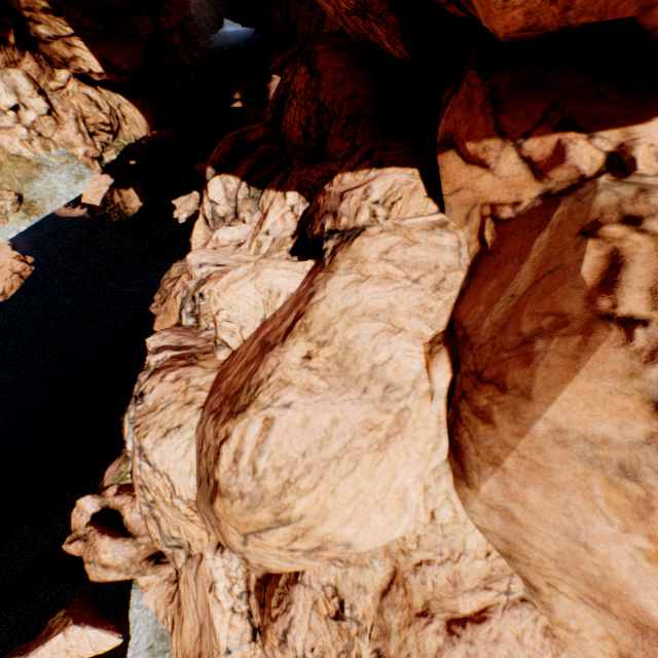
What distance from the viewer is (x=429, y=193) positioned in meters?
7.89

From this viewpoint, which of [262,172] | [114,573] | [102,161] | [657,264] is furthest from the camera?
[102,161]

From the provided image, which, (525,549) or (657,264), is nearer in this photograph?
(657,264)

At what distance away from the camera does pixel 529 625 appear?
428cm

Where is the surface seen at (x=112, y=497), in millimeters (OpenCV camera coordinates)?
(-7688, 5972, 11688)

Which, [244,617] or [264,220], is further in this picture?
[264,220]

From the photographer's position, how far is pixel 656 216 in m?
4.28

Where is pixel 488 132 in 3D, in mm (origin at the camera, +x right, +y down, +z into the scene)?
(3198, -3939, 6582)

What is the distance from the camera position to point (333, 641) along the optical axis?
4.25 metres

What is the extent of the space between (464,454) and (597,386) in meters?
1.99

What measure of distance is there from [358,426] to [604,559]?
319 centimetres

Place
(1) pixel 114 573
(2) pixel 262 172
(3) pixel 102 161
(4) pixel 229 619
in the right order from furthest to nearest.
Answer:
1. (3) pixel 102 161
2. (2) pixel 262 172
3. (1) pixel 114 573
4. (4) pixel 229 619

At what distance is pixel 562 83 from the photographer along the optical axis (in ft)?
20.8

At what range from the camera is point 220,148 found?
14.6 meters

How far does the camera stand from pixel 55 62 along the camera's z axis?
24.6 meters

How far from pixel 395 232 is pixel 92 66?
31527mm

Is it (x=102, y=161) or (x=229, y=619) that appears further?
(x=102, y=161)

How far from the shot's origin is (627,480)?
11.4 ft

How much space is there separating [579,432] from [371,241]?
4.82 metres

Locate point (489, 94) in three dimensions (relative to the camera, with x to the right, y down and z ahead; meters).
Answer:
(3.29, -4.81, 6.73)

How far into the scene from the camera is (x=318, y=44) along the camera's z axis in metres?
13.9

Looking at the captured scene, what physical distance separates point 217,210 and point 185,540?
13161mm

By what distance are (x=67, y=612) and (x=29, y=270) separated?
17888mm
